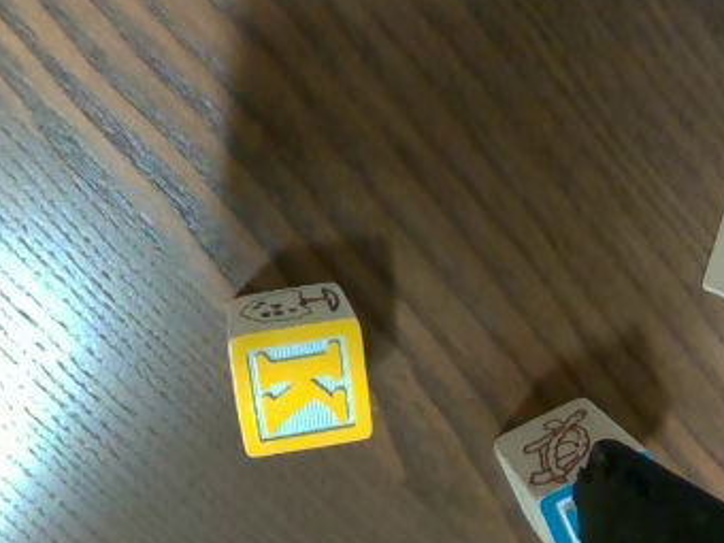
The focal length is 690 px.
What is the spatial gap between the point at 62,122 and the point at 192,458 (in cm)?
9.6

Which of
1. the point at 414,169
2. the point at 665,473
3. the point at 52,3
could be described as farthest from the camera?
the point at 414,169

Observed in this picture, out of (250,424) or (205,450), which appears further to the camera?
(205,450)

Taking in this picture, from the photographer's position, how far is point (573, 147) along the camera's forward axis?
0.612 feet

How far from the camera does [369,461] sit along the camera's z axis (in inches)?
7.83

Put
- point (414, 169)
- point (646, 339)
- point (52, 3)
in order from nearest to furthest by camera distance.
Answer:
point (52, 3) → point (414, 169) → point (646, 339)

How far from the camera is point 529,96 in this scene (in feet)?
0.592

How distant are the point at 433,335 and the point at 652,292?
0.204ft

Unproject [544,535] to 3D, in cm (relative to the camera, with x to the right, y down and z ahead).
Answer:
(4.6, 6.8, 18.9)

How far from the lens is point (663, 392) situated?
211 millimetres

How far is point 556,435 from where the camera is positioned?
7.71 inches

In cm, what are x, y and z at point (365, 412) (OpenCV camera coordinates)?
(0.0, 3.2, 16.1)

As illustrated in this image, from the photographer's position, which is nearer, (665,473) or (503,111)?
(665,473)

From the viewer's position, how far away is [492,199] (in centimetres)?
18.6

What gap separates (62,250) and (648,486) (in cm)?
13.9

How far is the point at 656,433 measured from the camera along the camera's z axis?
21.4 centimetres

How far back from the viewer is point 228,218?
17.4cm

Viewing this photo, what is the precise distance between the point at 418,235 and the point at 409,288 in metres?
0.015

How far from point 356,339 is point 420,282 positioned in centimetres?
3.8

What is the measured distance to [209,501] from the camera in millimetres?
193

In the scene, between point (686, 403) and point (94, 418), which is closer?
point (94, 418)

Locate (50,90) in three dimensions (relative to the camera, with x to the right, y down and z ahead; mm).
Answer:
(-75, -44, 157)

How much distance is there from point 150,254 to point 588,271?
0.118 metres
